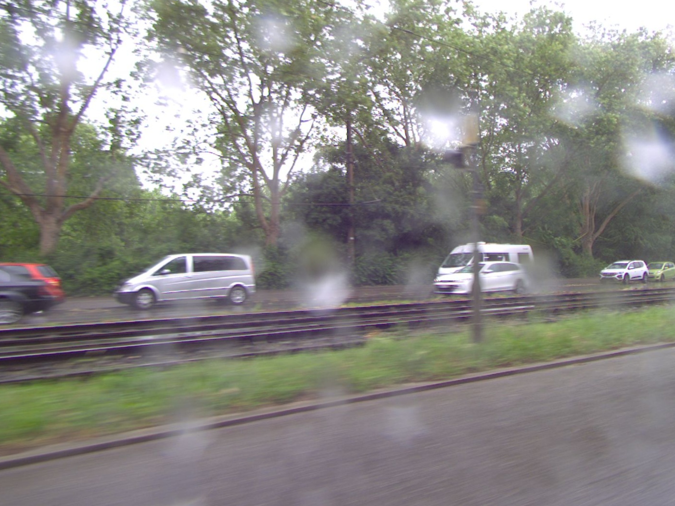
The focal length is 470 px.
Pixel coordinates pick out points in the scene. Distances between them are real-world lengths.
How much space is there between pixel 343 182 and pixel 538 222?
1995 cm

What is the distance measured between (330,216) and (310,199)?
1748mm

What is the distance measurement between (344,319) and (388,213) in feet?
69.5

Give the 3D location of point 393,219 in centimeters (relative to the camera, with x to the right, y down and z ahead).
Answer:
(377, -215, 3158)

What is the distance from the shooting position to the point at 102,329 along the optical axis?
8.23 meters

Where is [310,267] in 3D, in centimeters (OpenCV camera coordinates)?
(-146, 78, 2608)

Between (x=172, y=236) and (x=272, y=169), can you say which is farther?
(x=272, y=169)

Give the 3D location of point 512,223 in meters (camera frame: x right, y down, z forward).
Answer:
(14.28, -2.34, 38.29)

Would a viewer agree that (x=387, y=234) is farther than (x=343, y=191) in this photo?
Yes

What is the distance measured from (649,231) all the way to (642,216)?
1.60m

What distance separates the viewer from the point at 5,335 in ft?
24.6

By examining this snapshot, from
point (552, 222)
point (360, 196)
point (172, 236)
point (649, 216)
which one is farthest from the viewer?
point (649, 216)

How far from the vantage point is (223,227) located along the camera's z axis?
26.8m

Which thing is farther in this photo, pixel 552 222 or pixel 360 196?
pixel 552 222

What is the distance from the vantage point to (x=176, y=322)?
8729 millimetres

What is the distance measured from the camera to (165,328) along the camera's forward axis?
875 cm

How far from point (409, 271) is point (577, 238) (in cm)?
2167

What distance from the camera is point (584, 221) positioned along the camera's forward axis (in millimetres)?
43984

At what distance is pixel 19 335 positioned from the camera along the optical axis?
770cm

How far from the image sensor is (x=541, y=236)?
3604 cm

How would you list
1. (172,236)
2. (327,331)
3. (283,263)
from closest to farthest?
1. (327,331)
2. (172,236)
3. (283,263)

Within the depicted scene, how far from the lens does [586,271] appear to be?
4115 centimetres

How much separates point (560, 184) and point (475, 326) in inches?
1702
